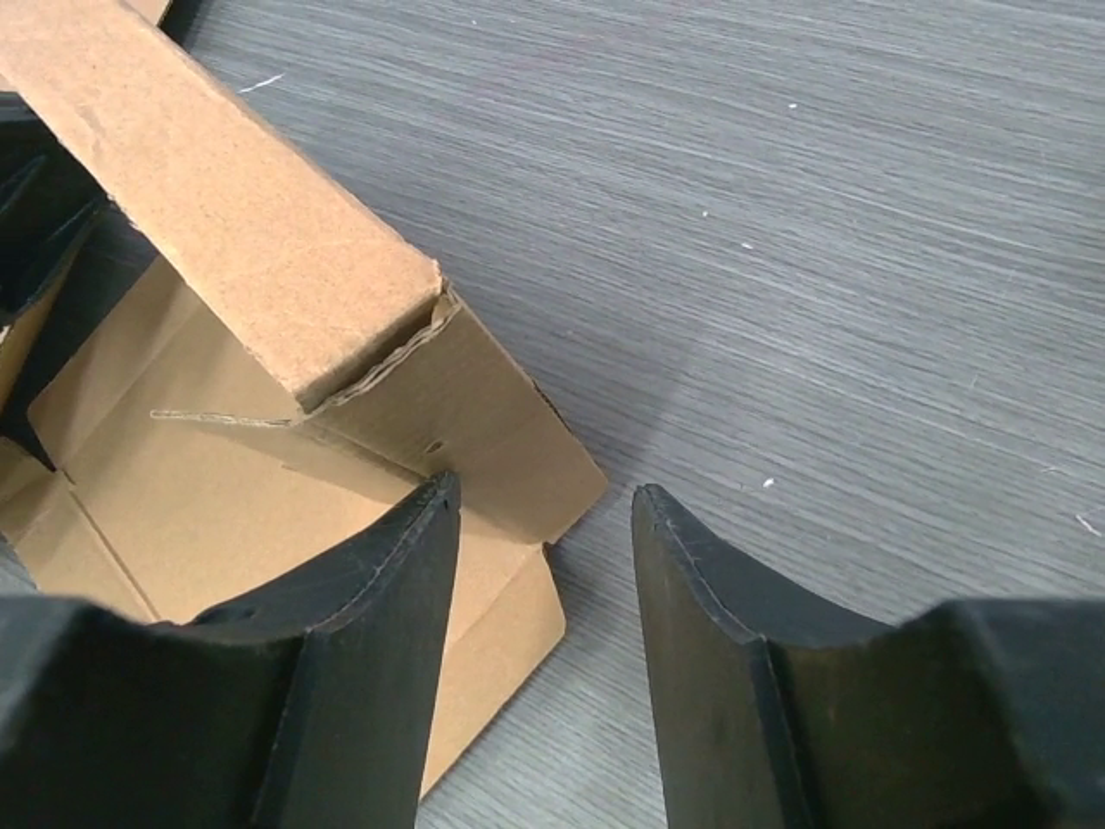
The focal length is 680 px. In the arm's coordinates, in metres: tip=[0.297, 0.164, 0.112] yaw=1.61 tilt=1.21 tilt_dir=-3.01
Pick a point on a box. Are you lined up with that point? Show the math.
Box: at (294, 367)
Spot straight below the gripper: (608, 549)
Error right in the image ≈ -0.024 m
Error up in the image ≈ 0.008 m
Image right, in the arm's axes = (cos(yaw), sin(yaw)) = (cos(1.61), sin(1.61)) = (-0.039, 0.999)
Image up, in the arm's axes = (-sin(yaw), cos(yaw)) = (-0.999, -0.039)
Move = error right × image right + error up × image up = -0.024 × (-0.039, 0.999) + 0.008 × (-0.999, -0.039) = (-0.007, -0.024) m
Goal = tip + move = (0.297, 0.164) + (-0.007, -0.024) = (0.290, 0.140) m
Length of the move = √((-0.007)² + (-0.024)²) = 0.025 m
Lined up (within 0.02 m)? 0.025 ≥ 0.02, so no
